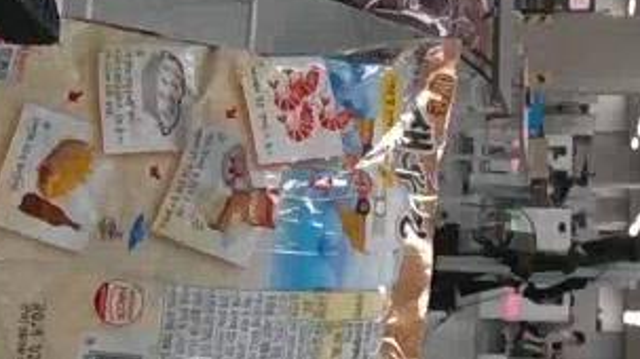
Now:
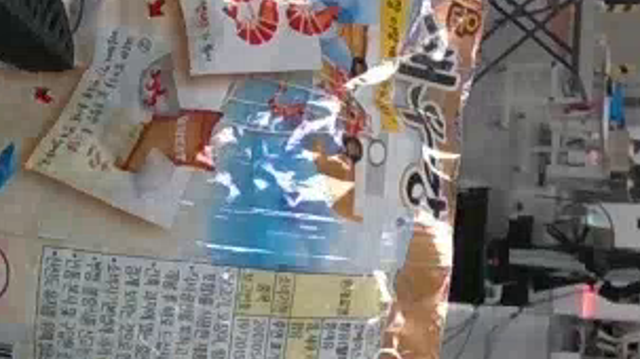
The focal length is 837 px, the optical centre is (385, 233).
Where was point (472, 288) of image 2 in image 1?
hidden
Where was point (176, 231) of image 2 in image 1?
[251, 268]
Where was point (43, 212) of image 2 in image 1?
[165, 258]
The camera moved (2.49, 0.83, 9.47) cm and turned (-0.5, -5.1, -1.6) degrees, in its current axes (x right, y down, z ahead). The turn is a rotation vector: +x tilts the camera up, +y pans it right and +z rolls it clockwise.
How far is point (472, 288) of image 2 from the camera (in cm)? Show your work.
Same point in image 1: hidden, so can't triangulate
Estimated depth ≈ 394.4 cm
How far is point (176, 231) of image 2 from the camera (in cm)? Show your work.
Same point in image 1: (251, 268)
Lens distortion: small
Without the rotation = (251, 268) rotated by (0.5, 5.1, 1.6) degrees = (326, 258)
Shift in x = 326 − 176 = 150 px
Pixels from centre = 326 − 385 = -59 px
Depth = (focal length × move right − pixels from centre × move ahead) / shift = (837 × 2.49 − (-59) × 9.47) / 150 = (2084.13 − (-558.73)) / 150 = 2642.86 / 150 = 17.6 cm
